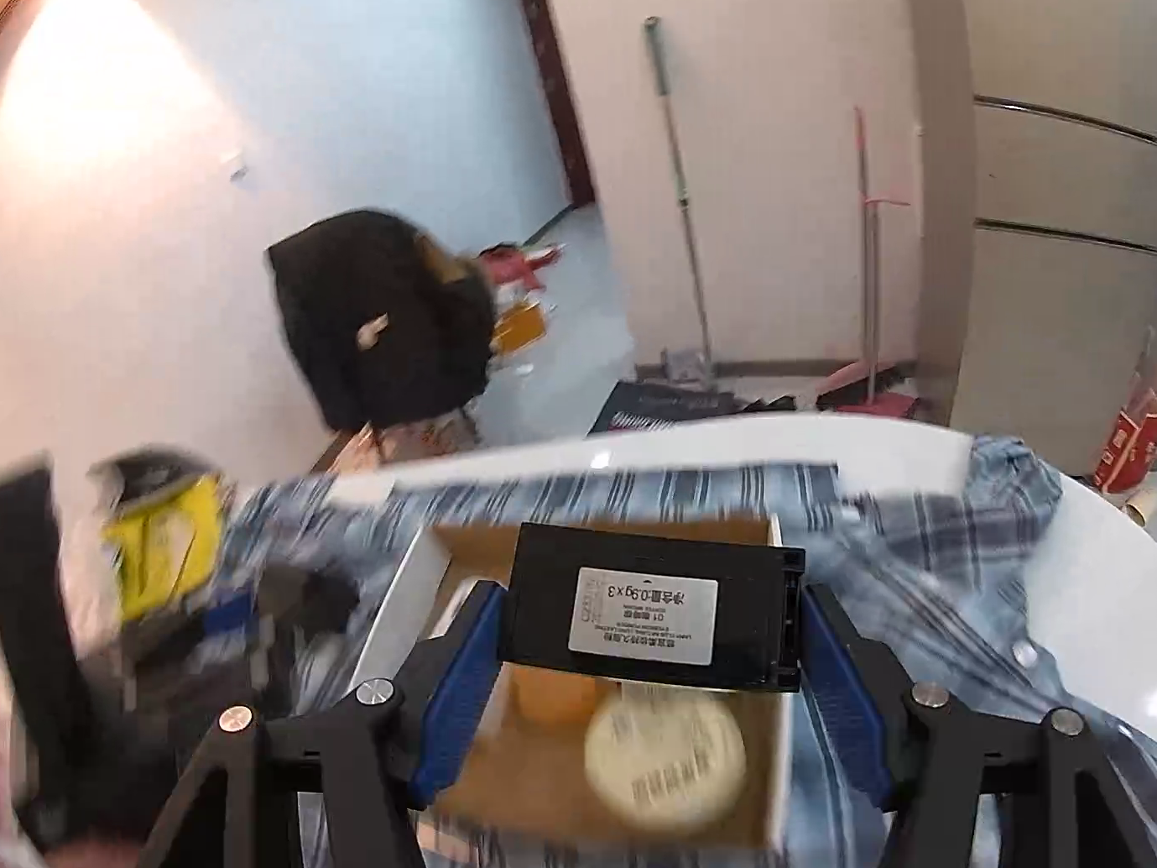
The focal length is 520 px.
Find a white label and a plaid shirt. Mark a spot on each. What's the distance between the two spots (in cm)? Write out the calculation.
White label: at (646, 616), depth ≈ 10.8 cm
Plaid shirt: at (925, 575), depth ≈ 26.0 cm
Difference in the image plane ≈ 16.4 cm
Depth difference = 26.0 - 10.8 = 15.2 cm
Distance = √(difference in the image plane² + depth difference²) = √(16.4² + 15.2²) = 22.4 cm
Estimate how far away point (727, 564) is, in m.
0.11
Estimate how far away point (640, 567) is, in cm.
11.3
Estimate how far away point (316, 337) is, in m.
1.23
